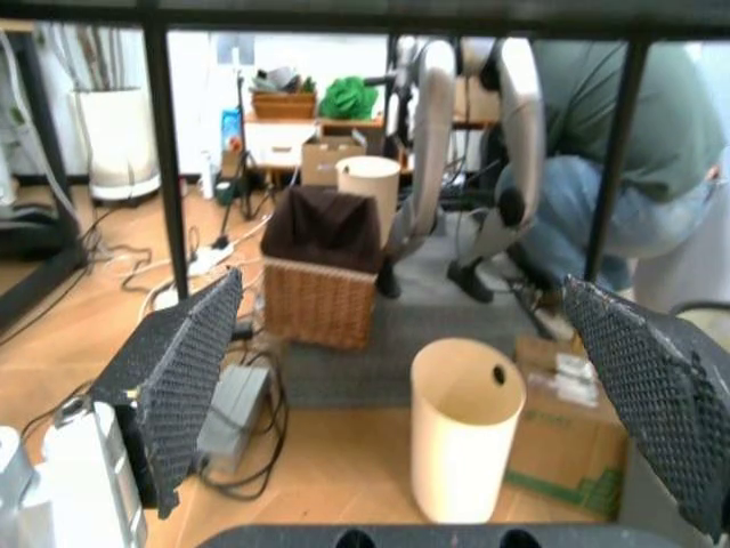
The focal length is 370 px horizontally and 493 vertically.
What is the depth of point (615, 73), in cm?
115.4
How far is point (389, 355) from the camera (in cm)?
106.2
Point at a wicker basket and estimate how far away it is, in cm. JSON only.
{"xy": [322, 284], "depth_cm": 100.3}
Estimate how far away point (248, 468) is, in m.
0.91
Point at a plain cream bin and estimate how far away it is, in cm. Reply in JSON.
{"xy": [462, 427], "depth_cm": 66.8}
